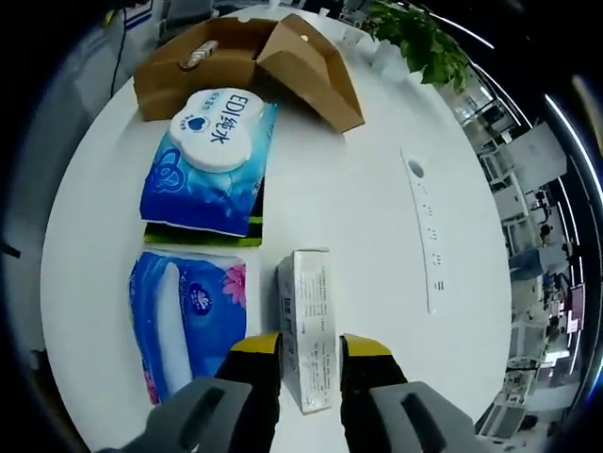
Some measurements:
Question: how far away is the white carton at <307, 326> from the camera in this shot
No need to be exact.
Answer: 0.11 m

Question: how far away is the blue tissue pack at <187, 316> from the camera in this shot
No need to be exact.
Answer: 0.09 m

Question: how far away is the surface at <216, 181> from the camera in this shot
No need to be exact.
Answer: 0.12 m

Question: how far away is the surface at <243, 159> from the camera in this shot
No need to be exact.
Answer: 0.13 m

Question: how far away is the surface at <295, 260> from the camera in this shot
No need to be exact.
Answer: 0.12 m

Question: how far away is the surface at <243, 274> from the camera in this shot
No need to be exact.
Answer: 0.13 m

